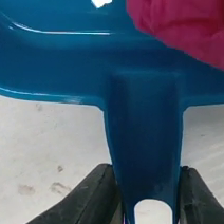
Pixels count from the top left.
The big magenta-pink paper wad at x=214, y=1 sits 4.0 inches from the camera.
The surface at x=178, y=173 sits 5.1 inches from the camera.
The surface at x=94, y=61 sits 5.2 inches from the camera.
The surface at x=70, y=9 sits 5.5 inches from the camera.
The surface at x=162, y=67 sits 4.8 inches from the camera.
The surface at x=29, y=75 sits 5.0 inches from the camera.
